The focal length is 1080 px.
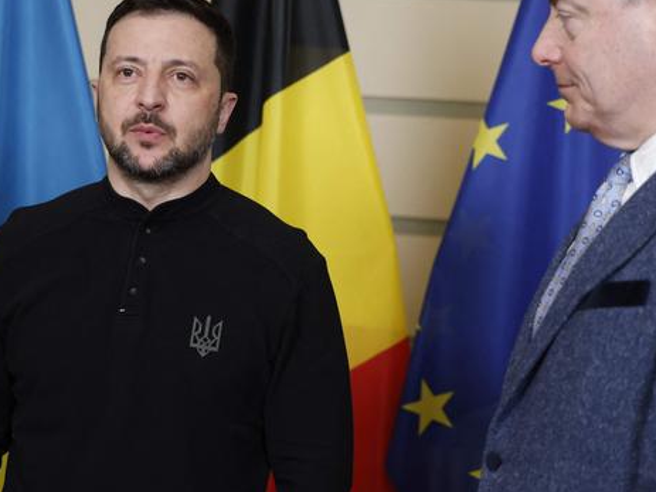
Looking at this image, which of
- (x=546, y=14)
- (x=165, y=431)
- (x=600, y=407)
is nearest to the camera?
(x=600, y=407)

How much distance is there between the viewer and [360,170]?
2320 mm

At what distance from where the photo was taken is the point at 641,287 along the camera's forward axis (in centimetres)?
107

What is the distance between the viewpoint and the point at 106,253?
165 cm

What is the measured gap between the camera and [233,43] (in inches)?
71.4

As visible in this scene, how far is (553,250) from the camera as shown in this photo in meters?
2.28

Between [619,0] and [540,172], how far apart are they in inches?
45.3

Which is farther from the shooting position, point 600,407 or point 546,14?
point 546,14

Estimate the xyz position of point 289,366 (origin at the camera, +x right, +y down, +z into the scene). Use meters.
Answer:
(-0.06, 0.18, 1.63)

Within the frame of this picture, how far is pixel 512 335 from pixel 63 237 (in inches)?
40.2

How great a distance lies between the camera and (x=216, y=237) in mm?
1671

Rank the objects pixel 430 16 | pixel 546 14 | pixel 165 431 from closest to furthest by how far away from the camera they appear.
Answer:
pixel 165 431, pixel 546 14, pixel 430 16

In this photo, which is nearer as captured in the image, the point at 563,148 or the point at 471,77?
the point at 563,148

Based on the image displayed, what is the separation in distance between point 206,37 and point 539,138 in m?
0.86

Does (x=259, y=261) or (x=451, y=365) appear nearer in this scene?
(x=259, y=261)

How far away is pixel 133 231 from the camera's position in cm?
166

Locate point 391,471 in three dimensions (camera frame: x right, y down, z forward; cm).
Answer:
(14, 48, 233)

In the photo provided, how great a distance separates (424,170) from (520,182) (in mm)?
487

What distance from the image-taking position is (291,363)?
5.35 ft

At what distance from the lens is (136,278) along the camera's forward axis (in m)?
1.61

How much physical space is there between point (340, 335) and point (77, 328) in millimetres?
403

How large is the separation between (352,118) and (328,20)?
0.22 meters

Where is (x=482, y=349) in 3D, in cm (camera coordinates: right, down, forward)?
(33, 22, 230)
